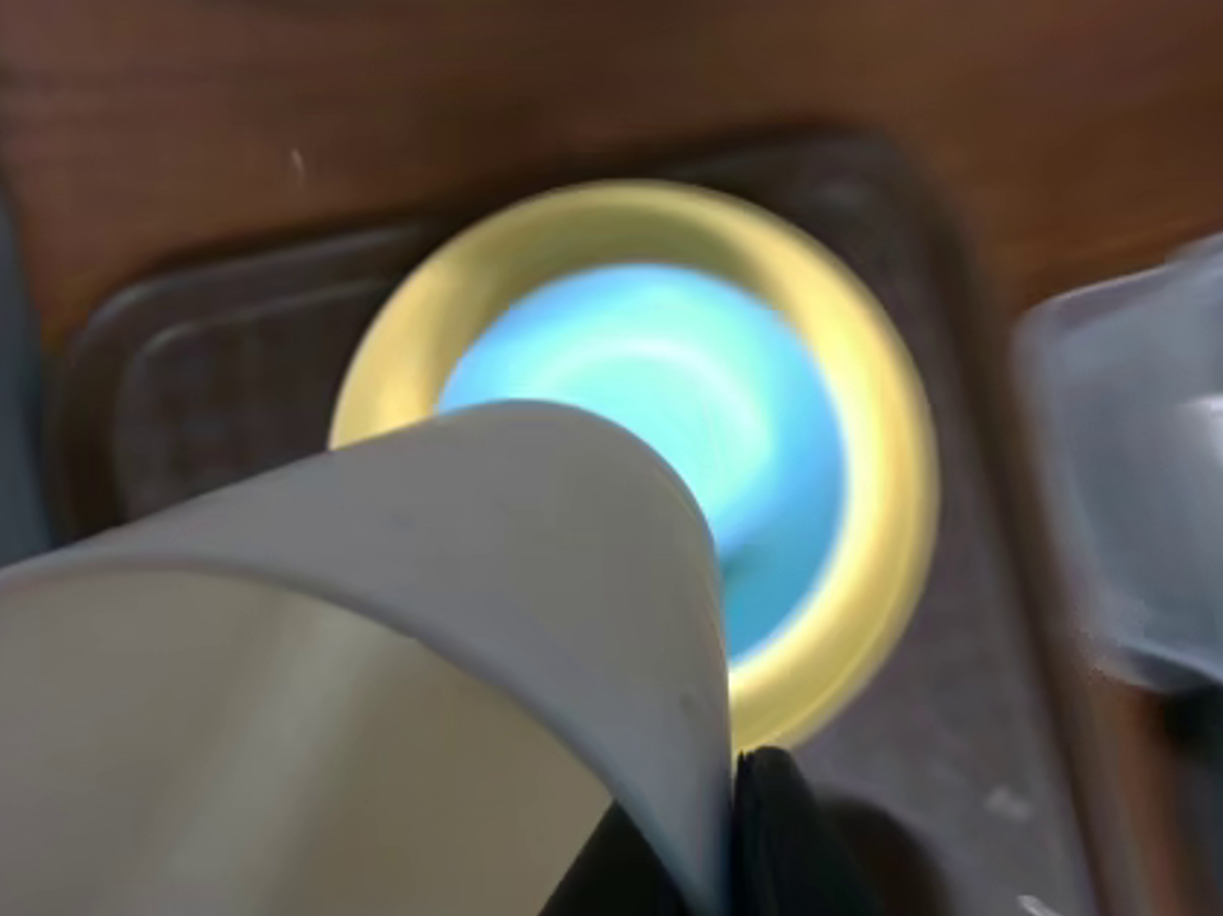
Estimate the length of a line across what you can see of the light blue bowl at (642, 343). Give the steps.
Actual size ~ 12.4 cm
Edge pixels: (529, 296), (829, 548)
Size in pixels = sqrt((829 - 529)**2 + (548 - 296)**2) = 392 px
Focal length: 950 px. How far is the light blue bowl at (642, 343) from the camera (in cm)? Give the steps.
Distance = focal length * actual size / size in pixels = 950 * 12.4 / 392 = 30.1 cm
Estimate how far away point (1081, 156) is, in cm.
33.9
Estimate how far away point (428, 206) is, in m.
0.314
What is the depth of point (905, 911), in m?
0.321
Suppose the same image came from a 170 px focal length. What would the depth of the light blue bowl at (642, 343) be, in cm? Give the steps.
Distance = focal length * actual size / size in pixels = 170 * 12.4 / 392 = 5.4 cm
